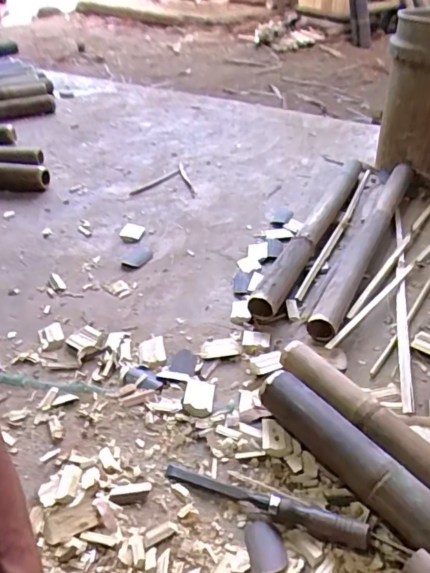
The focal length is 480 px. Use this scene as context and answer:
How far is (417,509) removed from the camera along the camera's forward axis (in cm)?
49.8

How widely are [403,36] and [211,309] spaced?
73.3cm

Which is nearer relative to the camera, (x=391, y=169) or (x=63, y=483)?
(x=63, y=483)

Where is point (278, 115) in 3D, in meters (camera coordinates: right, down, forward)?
(0.211, -0.566, 1.576)

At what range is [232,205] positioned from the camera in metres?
1.119

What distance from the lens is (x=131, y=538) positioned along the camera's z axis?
20.86 inches

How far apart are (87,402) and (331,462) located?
0.340 m

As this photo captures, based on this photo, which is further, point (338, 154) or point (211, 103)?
point (211, 103)

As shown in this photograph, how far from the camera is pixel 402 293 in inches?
33.50

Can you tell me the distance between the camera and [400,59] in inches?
40.25

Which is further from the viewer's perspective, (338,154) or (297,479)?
(338,154)

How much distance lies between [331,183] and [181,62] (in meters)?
1.542

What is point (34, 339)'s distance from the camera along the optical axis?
0.782m

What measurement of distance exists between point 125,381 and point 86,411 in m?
0.071

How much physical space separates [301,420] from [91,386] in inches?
12.23

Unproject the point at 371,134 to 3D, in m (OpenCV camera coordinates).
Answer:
(0.470, -0.454, 1.428)

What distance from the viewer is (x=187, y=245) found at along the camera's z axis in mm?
997

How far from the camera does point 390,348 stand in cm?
75.5

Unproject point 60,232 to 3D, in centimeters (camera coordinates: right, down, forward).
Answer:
(-34.2, -12.1, 105.4)

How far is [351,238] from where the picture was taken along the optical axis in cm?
98.6

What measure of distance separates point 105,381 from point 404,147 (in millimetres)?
872

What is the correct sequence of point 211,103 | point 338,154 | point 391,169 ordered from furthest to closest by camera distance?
point 211,103, point 338,154, point 391,169

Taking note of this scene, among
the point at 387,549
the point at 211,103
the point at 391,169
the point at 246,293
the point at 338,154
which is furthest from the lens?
the point at 211,103
